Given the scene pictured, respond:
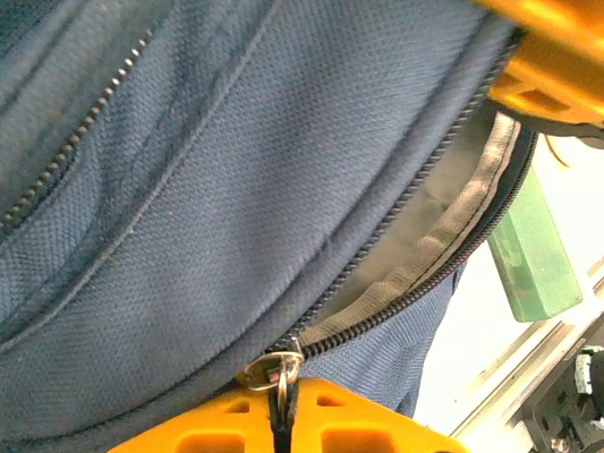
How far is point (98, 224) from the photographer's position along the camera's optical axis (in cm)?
6.3

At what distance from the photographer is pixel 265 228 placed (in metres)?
0.067

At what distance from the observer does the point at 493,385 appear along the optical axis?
0.347 metres

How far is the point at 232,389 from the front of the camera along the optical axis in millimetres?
81

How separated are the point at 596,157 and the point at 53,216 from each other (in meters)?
0.649

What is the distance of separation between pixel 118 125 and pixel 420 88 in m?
0.042

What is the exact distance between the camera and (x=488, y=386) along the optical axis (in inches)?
13.51

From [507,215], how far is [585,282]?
0.118 m

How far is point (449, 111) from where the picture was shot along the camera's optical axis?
6.3 cm

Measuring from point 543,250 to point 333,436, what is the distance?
1.247 ft

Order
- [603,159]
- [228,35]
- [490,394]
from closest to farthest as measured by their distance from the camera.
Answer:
[228,35]
[490,394]
[603,159]

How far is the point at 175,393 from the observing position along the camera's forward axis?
0.236 feet

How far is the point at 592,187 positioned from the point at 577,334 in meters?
0.211

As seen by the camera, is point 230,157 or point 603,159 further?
point 603,159

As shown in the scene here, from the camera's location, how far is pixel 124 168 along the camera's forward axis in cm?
6.2

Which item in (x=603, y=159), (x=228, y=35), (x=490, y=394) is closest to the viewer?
(x=228, y=35)

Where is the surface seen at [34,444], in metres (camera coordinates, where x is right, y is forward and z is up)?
(-0.047, 0.074, -0.038)

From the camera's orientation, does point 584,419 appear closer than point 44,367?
No

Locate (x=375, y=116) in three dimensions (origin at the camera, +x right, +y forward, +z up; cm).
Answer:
(1.0, 6.2, 1.5)

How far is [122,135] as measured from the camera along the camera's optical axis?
6.0 cm

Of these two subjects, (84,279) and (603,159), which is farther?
(603,159)

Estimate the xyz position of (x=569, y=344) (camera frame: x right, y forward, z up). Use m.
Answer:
(0.240, 0.406, -0.106)
